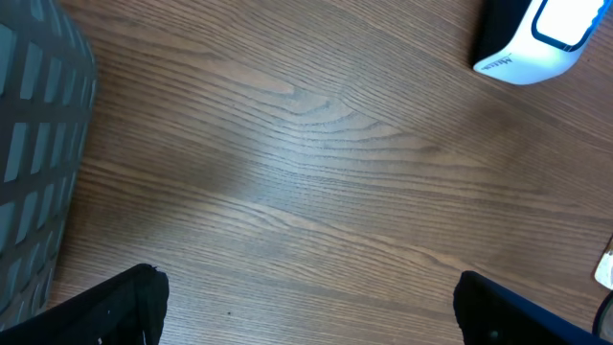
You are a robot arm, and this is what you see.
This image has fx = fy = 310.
Prompt: Which way and how far, on each of its three axes, should the hand travel to reach the white barcode scanner seen at (537, 32), in centimeters? Answer in JSON. Count right and up and forward as positive.
Response: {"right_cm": 22.3, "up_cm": 6.4, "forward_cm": 25.9}

Prompt: Q: lateral offset of the grey basket seen at (48, 114) from the end effector's fingertips. (in centimeters) Answer in JSON. Use signs: + is right.
Response: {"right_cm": -13.8}

Prompt: Suppose you drive the end effector forward by 14 centimeters. Would you still come up short of the grey basket seen at (48, 114)? Answer in JSON.
Response: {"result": false}

